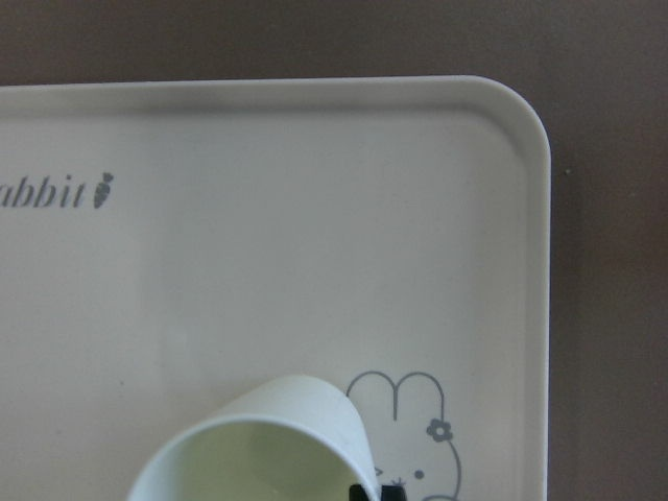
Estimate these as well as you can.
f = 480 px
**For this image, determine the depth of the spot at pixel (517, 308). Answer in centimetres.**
20.1 centimetres.

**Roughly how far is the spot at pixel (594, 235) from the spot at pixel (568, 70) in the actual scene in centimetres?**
7.0 centimetres.

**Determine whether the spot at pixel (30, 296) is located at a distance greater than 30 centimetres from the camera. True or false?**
False.

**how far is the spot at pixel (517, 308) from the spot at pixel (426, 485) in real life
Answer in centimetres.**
8.5 centimetres.

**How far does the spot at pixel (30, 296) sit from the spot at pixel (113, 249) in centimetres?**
4.7 centimetres.

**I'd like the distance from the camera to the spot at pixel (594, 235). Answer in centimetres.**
20.0 centimetres.

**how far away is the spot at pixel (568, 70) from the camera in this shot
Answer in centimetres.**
20.3 centimetres.

